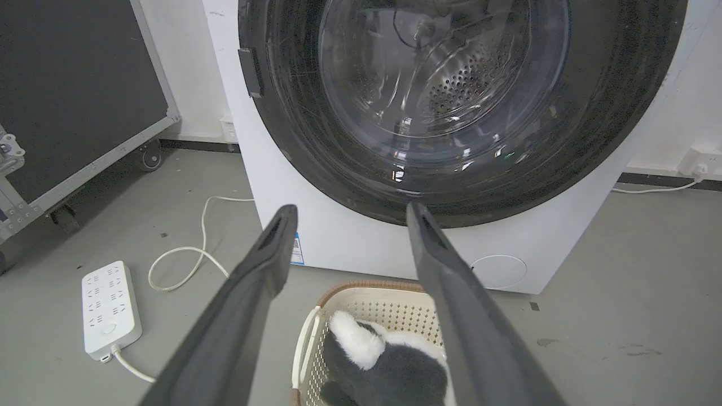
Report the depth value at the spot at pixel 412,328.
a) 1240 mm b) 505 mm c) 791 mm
b)
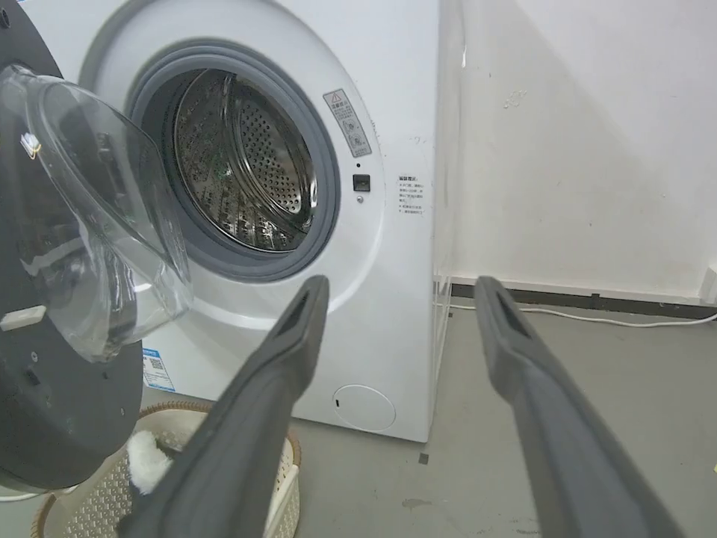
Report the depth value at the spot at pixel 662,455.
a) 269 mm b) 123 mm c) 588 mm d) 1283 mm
c)
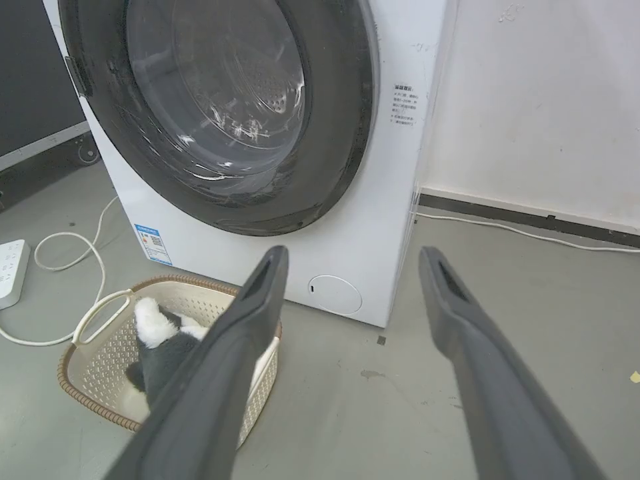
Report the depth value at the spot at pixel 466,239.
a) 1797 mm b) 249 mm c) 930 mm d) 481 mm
c)
